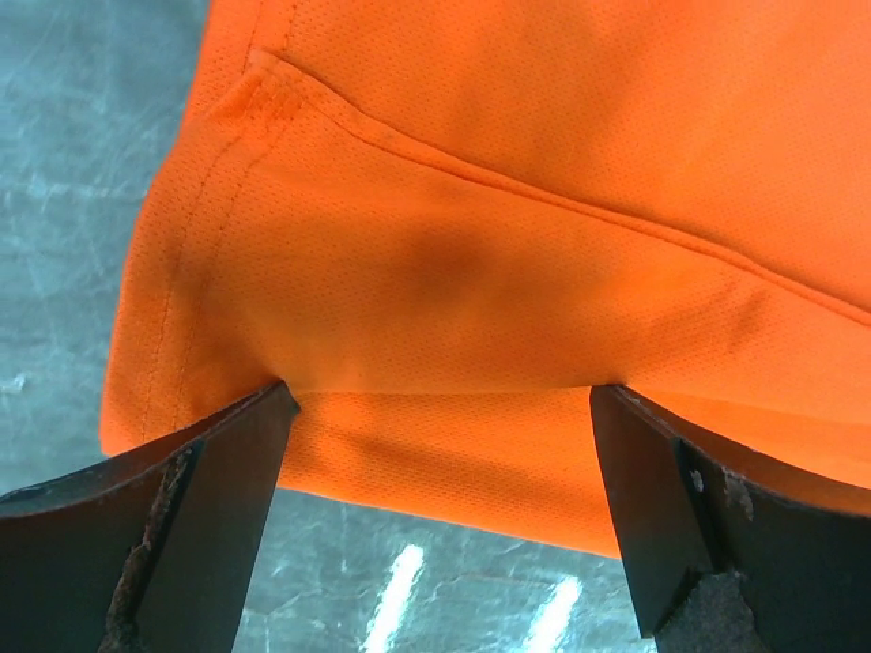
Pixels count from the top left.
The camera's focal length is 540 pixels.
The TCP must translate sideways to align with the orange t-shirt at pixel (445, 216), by 0.2 cm right.
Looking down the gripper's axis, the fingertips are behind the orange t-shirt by 2.7 cm.
